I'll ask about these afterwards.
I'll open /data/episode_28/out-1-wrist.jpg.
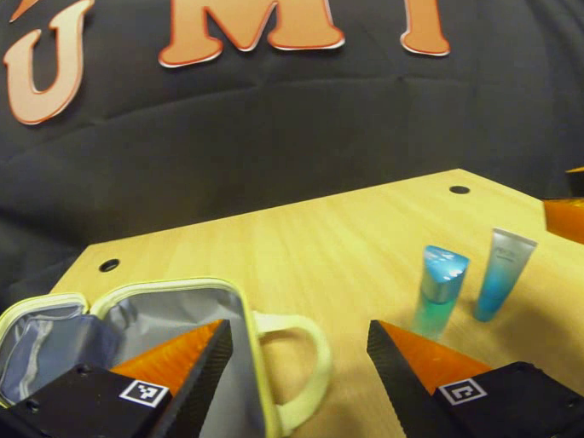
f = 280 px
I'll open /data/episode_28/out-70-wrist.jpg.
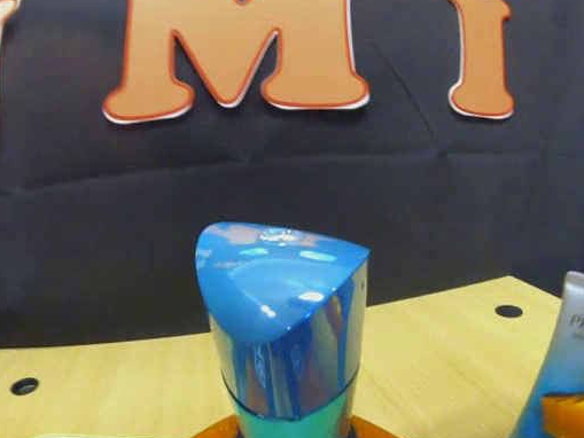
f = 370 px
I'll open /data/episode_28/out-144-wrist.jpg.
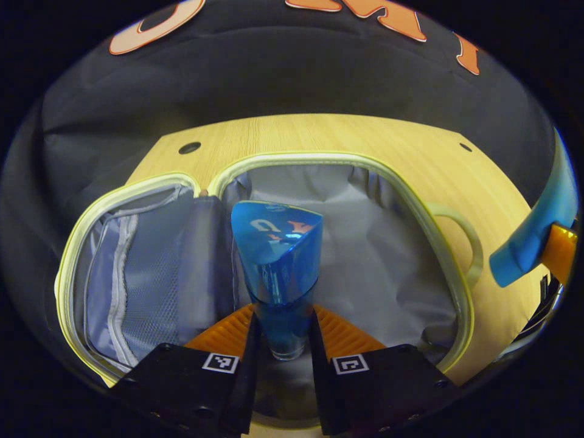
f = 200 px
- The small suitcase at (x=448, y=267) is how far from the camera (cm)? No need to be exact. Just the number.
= 14
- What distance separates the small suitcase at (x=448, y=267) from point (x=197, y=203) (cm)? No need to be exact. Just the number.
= 26
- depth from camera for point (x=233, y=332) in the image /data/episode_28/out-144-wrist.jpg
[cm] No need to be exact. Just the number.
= 9
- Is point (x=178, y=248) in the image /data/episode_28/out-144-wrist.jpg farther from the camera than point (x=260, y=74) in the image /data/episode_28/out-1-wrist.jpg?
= no
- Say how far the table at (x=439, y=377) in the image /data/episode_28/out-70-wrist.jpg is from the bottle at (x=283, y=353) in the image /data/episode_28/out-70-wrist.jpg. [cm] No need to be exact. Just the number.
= 46
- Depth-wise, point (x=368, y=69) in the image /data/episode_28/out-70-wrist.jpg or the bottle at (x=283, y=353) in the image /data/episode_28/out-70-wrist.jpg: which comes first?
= bottle at (x=283, y=353) in the image /data/episode_28/out-70-wrist.jpg
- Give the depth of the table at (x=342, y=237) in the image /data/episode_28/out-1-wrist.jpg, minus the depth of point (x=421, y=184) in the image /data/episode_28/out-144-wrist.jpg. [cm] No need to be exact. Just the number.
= 20
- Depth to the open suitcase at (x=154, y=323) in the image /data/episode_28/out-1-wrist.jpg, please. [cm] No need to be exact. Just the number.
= 33
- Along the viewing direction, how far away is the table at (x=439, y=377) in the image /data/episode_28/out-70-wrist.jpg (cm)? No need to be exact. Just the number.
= 43
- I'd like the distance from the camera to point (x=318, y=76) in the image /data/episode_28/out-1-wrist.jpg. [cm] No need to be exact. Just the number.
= 51
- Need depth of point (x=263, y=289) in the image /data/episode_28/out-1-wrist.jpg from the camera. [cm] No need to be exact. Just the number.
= 41
